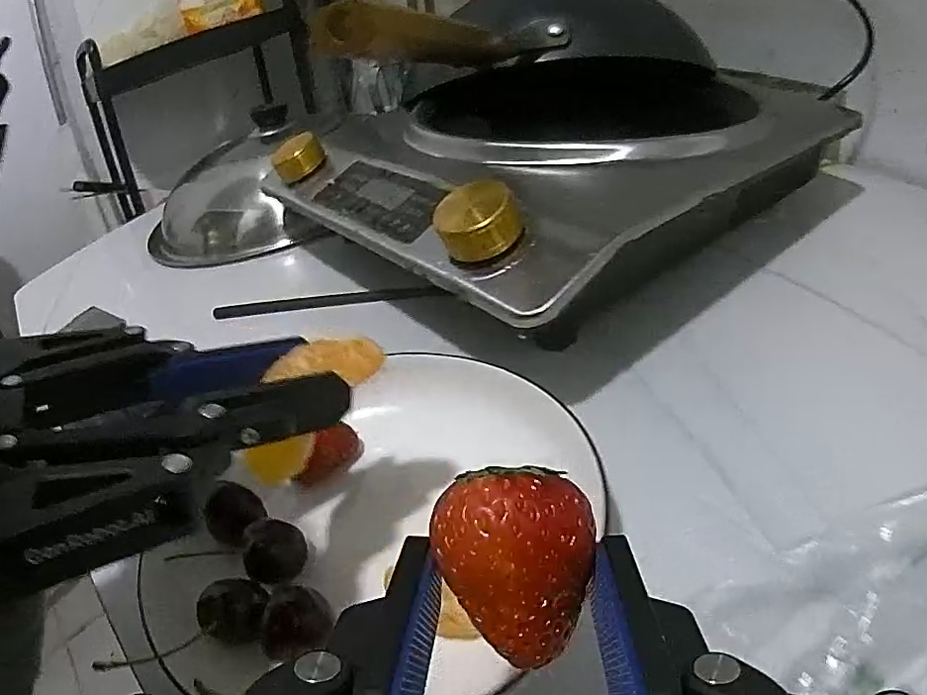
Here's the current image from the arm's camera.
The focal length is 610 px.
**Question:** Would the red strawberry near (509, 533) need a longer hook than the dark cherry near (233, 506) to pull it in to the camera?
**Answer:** no

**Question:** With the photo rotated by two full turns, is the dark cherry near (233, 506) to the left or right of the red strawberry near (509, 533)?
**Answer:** left

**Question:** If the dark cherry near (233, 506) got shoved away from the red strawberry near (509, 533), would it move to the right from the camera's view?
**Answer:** no

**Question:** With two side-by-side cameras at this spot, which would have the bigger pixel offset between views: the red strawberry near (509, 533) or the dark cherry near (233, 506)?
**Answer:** the red strawberry

